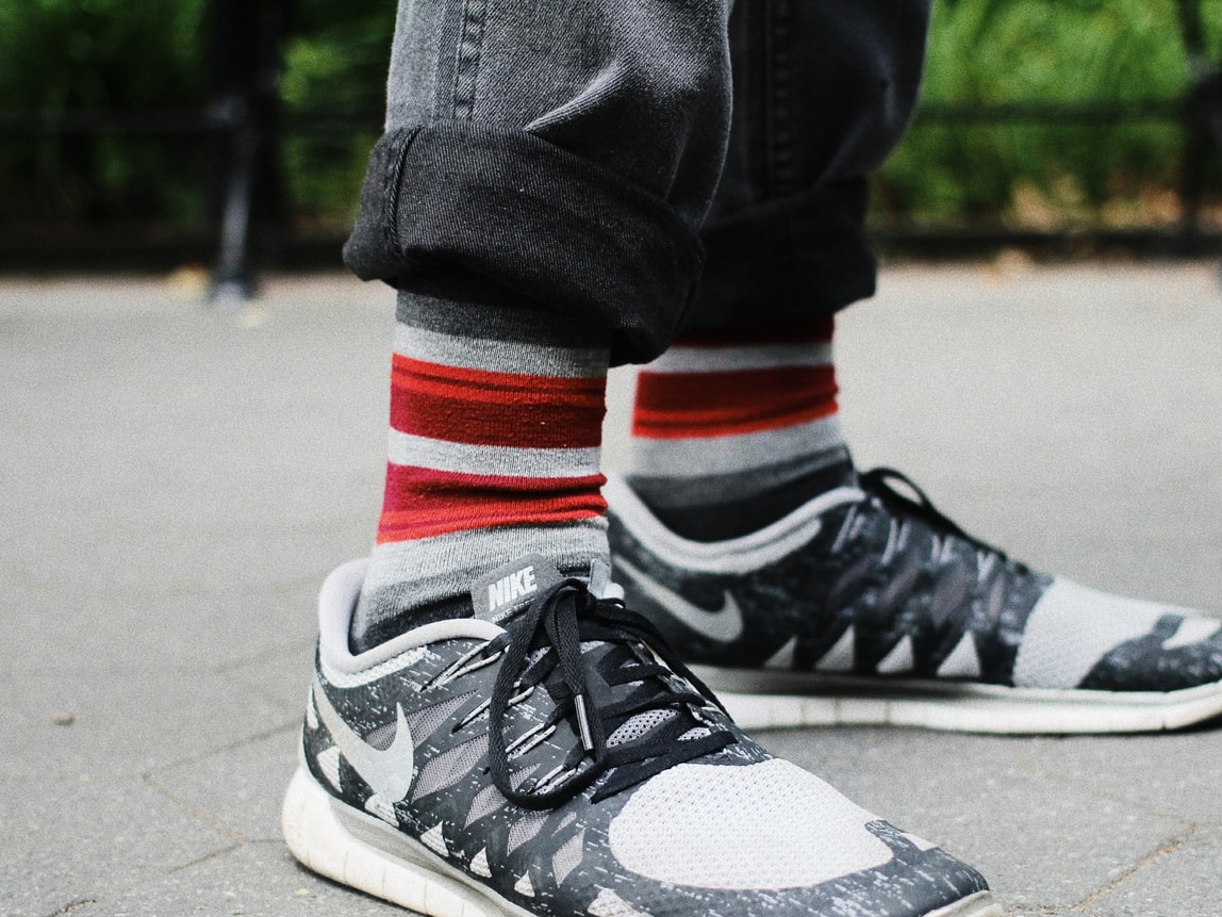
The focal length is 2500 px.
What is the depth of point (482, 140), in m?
0.936
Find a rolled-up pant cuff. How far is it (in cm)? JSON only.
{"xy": [528, 229], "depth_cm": 93.3}
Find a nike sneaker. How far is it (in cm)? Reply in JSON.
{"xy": [604, 812], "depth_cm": 94.6}
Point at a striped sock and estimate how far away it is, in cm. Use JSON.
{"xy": [480, 460], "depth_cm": 99.6}
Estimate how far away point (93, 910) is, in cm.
99.9
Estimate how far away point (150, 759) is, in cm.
117.6
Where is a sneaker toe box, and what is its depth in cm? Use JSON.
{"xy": [773, 864], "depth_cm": 92.1}
